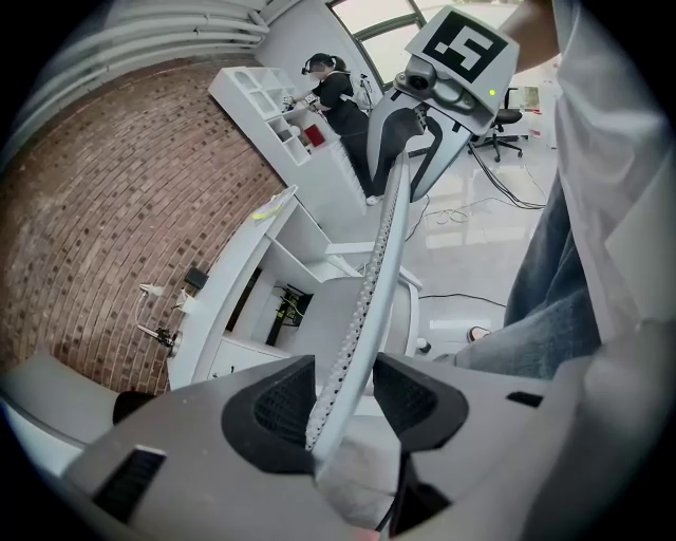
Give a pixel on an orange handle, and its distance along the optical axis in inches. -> No orange handle in this image.
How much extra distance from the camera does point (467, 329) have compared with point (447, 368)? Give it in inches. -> 22.9
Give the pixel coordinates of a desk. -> (227, 301)
